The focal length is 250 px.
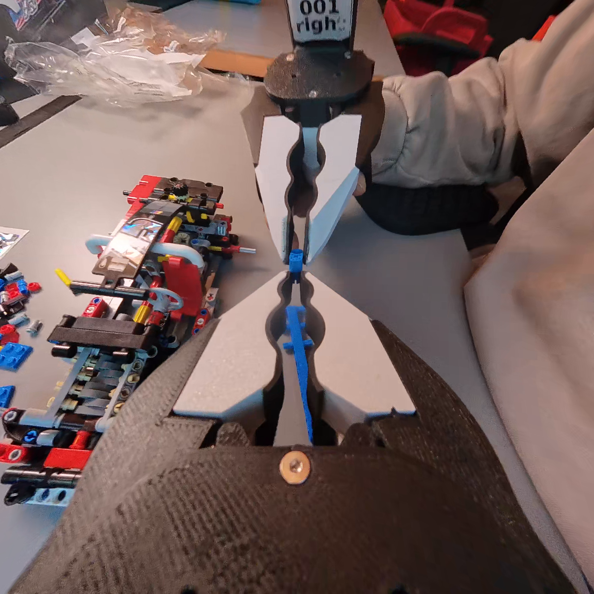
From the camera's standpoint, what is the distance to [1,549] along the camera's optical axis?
12.7cm

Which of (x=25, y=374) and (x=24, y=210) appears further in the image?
(x=24, y=210)

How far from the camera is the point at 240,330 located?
9.1 centimetres

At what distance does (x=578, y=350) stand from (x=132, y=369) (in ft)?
0.923

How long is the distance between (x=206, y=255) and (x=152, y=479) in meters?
0.193

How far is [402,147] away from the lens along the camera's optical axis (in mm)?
257

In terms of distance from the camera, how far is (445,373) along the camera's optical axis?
200mm

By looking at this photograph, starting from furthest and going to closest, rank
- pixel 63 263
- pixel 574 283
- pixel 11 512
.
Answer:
pixel 63 263 > pixel 574 283 > pixel 11 512

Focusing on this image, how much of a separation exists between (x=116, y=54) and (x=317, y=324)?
49.0 centimetres

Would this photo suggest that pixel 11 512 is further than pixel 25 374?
No

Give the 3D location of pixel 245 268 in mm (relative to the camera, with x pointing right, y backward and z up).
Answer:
(-50, -242, 28)

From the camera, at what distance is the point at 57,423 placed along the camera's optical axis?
13.1cm

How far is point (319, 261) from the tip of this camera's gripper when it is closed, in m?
0.108

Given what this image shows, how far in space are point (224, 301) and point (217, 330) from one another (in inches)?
5.31

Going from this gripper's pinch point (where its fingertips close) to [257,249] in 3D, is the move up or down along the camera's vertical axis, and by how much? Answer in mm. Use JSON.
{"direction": "up", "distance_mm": 35}

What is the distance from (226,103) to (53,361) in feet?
1.559

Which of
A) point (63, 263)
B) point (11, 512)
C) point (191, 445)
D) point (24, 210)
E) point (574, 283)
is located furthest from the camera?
point (24, 210)

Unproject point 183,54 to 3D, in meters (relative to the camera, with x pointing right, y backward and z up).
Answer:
(-0.190, -0.417, 0.406)

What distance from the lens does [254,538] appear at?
0.041 m

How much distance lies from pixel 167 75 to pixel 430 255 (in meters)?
0.448

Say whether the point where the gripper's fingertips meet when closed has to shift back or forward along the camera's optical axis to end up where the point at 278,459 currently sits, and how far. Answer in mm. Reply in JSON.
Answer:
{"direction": "back", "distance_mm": 101}

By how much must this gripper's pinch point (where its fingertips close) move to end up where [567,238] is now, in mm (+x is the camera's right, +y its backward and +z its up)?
(207, -37, 30)

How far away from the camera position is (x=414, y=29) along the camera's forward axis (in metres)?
0.724

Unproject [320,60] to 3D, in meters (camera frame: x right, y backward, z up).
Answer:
(0.016, -0.171, 0.162)

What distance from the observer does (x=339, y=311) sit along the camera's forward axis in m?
0.101

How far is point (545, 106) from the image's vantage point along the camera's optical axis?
243 millimetres

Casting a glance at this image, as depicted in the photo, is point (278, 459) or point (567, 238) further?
point (567, 238)
